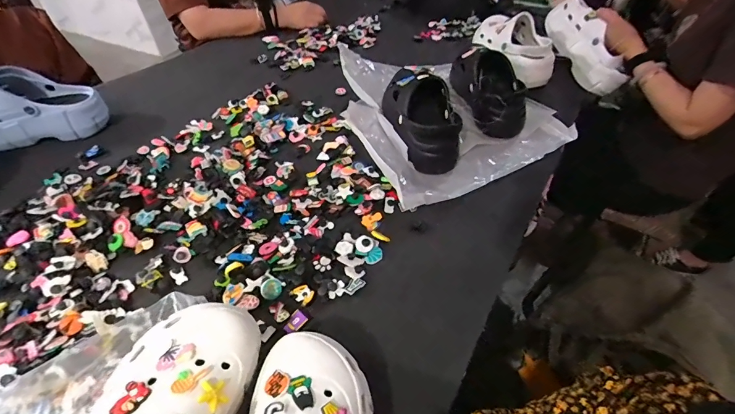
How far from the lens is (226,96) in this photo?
0.886 meters

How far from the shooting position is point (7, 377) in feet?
1.255

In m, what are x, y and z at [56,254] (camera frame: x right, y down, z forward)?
(-0.427, 0.066, 0.506)

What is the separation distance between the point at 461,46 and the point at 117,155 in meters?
0.897

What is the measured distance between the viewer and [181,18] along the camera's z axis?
107.3 centimetres

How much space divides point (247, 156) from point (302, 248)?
248 mm

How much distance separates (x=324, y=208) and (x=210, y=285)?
7.70 inches

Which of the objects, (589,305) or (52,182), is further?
(589,305)

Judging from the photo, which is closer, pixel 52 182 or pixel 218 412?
pixel 218 412

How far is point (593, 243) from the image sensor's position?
1.261m

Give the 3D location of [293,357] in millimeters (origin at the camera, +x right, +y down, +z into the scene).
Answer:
(-68, 138, 338)

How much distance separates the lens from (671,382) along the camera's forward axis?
28.4 centimetres

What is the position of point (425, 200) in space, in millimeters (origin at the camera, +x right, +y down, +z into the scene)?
(88, -10, 563)

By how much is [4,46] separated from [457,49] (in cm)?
162.2

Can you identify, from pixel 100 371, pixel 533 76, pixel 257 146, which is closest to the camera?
pixel 100 371

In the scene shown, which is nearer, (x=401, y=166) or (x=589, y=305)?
(x=401, y=166)

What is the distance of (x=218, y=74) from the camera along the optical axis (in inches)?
38.60

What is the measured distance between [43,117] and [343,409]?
767 mm

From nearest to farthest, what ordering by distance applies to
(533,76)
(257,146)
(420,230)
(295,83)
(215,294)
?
(215,294), (420,230), (257,146), (533,76), (295,83)

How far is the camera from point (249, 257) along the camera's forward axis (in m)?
0.498

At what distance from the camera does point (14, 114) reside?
0.670 metres

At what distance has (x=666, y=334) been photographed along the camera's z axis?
80.3 cm

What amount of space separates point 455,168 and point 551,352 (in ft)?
1.703
